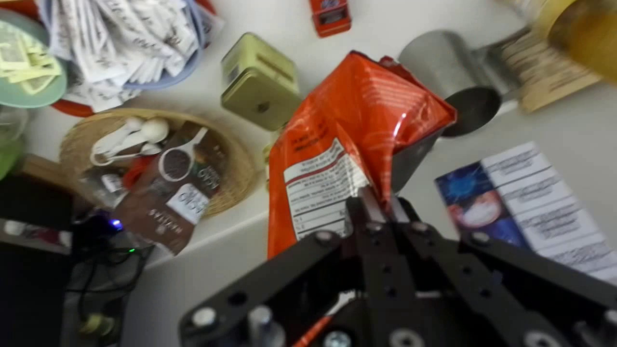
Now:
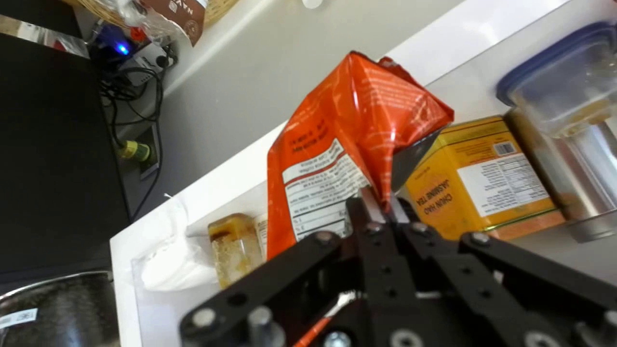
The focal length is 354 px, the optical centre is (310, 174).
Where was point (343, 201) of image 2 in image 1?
moved
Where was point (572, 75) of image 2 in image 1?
out of view
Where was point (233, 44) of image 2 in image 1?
[218, 247]
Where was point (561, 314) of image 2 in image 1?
on the gripper
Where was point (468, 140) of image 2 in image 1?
out of view
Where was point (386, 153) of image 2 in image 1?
moved
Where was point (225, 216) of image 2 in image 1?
out of view
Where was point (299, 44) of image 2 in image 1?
hidden
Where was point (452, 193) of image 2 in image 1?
out of view
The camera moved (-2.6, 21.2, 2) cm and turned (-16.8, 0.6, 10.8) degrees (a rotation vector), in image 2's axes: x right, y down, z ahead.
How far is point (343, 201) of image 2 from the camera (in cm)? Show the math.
Same point in image 1: it moved, so can't triangulate
Depth ~ 16.7 cm
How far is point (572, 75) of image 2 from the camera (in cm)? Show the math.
Same point in image 1: out of view, so can't triangulate
Depth ~ 24.1 cm
